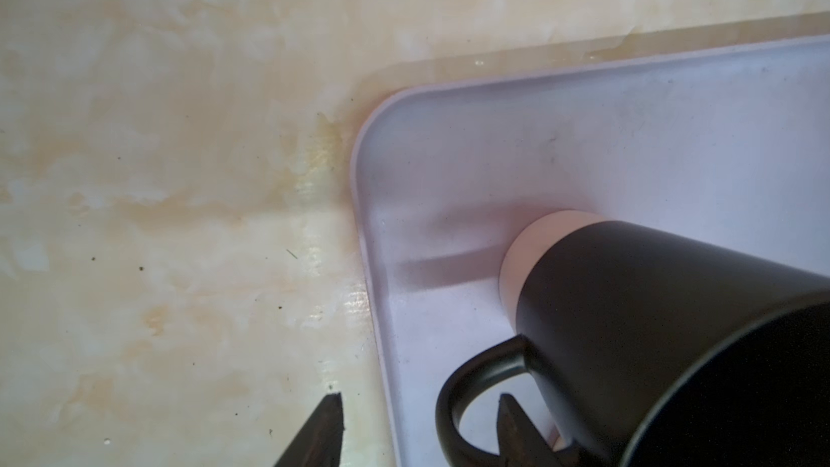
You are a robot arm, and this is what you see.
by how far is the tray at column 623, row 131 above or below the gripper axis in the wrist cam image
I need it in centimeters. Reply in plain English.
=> Aligning the fingers with the tray at column 623, row 131, as seen in the wrist camera, takes a vertical move of 4.9 cm up.
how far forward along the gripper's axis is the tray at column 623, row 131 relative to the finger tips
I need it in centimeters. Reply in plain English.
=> In the gripper's forward direction, the gap from the tips to the tray at column 623, row 131 measures 10.2 cm.
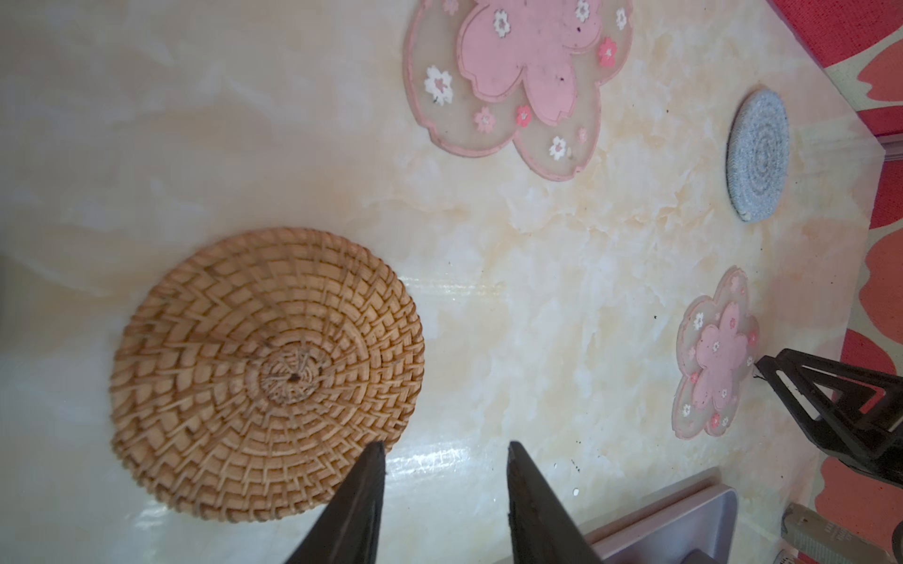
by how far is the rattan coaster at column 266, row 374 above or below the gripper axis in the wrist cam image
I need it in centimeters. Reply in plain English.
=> Aligning the fingers with the rattan coaster, as seen in the wrist camera, takes a vertical move of 0.5 cm up.
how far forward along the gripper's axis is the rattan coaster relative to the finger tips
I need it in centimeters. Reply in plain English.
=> In the gripper's forward direction, the gap from the tips to the rattan coaster measures 2.9 cm.
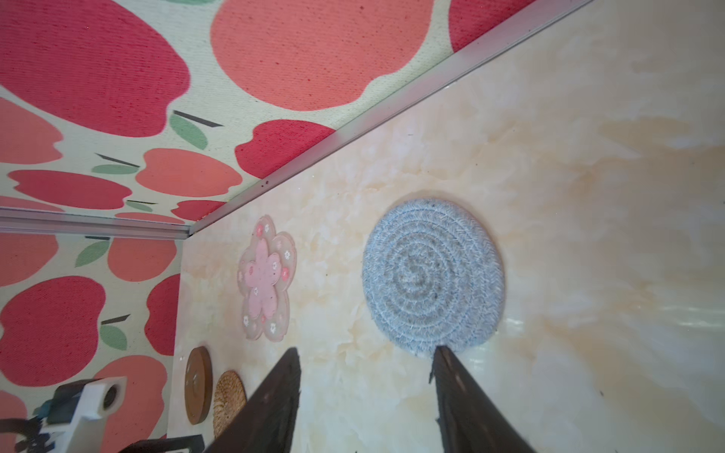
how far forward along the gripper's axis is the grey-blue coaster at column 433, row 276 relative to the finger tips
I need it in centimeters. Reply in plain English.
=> In the gripper's forward direction, the gap from the tips to the grey-blue coaster at column 433, row 276 measures 7.6 cm.
